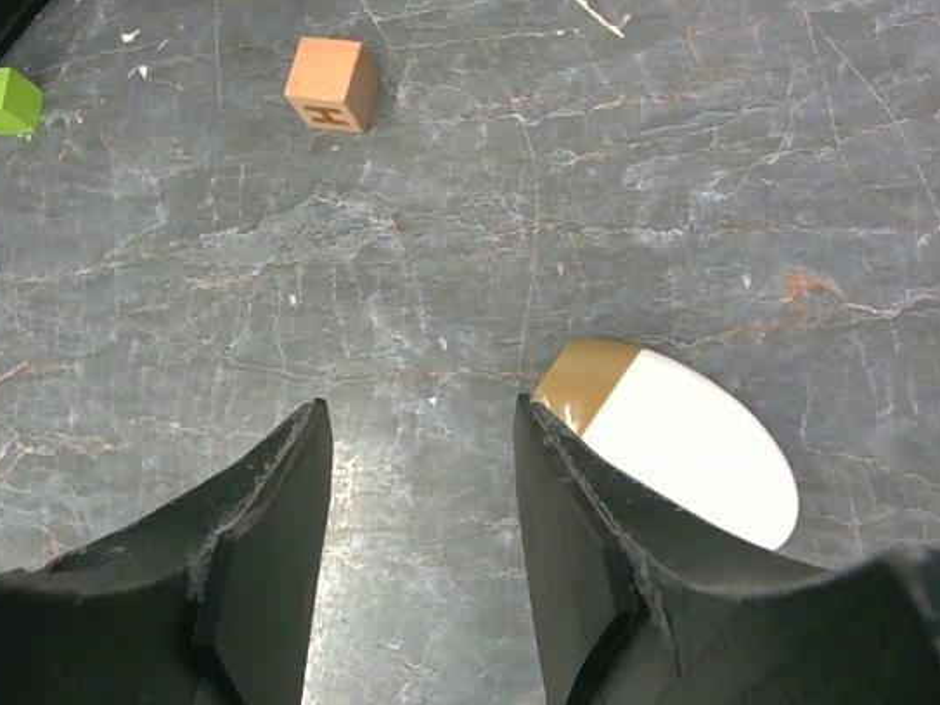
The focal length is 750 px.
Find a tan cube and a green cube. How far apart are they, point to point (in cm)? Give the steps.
Tan cube: at (333, 84), depth ≈ 32.3 cm
Green cube: at (2, 96), depth ≈ 37.5 cm
Gap in the image plane ≈ 17.4 cm
Depth gap = 37.5 - 32.3 = 5.2 cm
Distance = √(gap in the image plane² + depth gap²) = √(17.4² + 5.2²) = 18.2 cm
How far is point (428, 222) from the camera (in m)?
0.33
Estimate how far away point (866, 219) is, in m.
0.29
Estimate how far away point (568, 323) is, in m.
0.30
